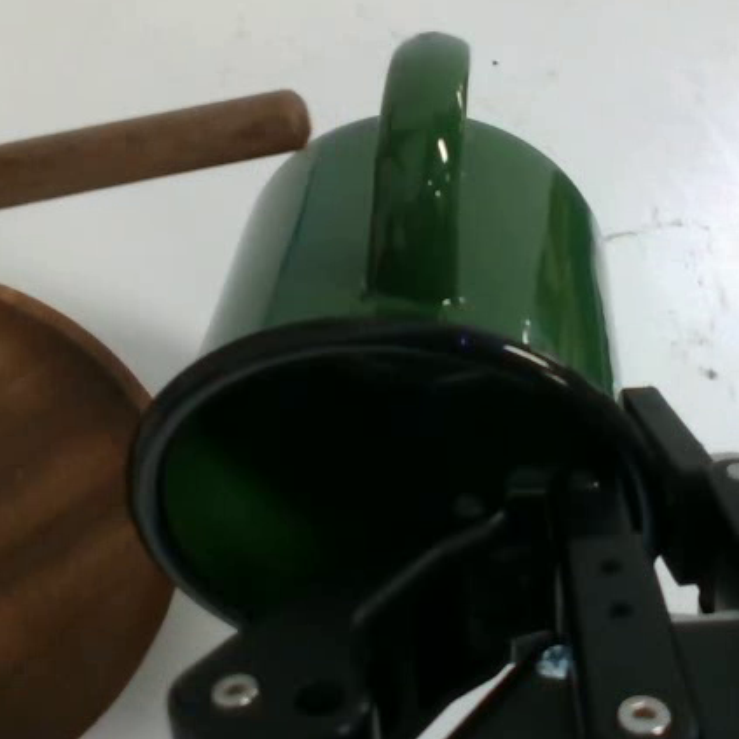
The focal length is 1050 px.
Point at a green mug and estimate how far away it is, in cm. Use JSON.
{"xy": [406, 350], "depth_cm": 14.8}
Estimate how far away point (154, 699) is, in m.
0.264
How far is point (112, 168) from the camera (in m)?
0.169
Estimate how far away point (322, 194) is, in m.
0.181
